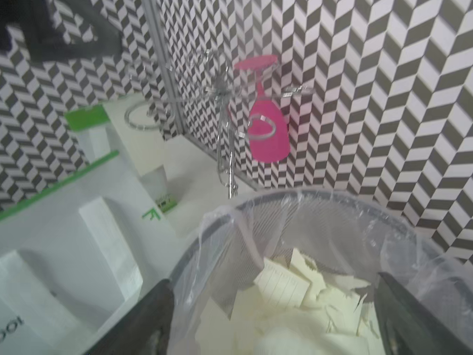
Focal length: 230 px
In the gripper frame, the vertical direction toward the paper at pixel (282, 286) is down.
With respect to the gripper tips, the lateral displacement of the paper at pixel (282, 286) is 2.4 cm to the right.
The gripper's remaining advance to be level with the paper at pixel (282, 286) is 11.3 cm.
